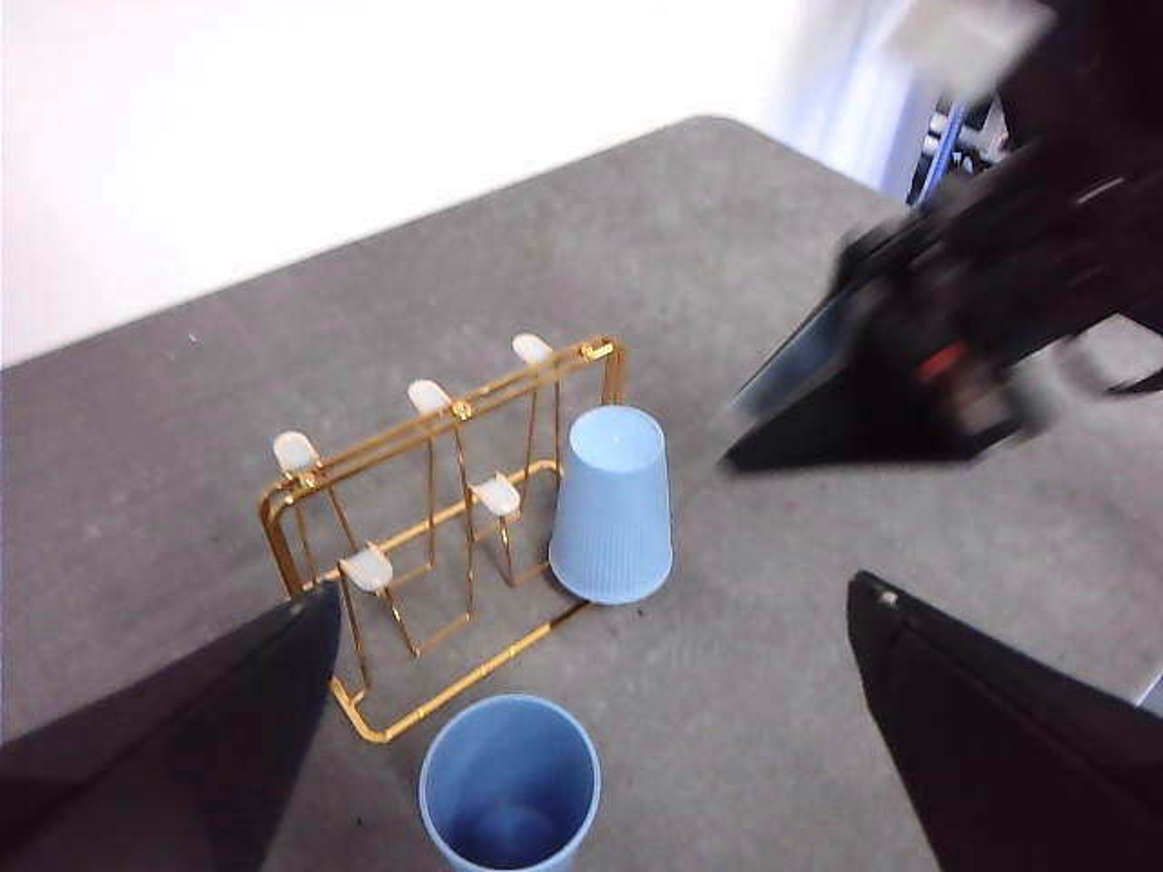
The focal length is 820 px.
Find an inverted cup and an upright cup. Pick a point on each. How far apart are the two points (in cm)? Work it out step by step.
Inverted cup: at (613, 511), depth ≈ 49.1 cm
Upright cup: at (511, 787), depth ≈ 46.2 cm
Gap across the image ≈ 16.2 cm
Depth gap = 49.1 − 46.2 = 2.9 cm
Straight-line distance = √(gap across the image² + depth gap²) = √(16.2² + 2.9²) = 16.5 cm
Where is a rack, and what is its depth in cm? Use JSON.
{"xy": [438, 511], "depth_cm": 63.4}
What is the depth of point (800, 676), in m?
0.551
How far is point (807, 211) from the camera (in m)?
0.965
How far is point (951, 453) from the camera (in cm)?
26.7
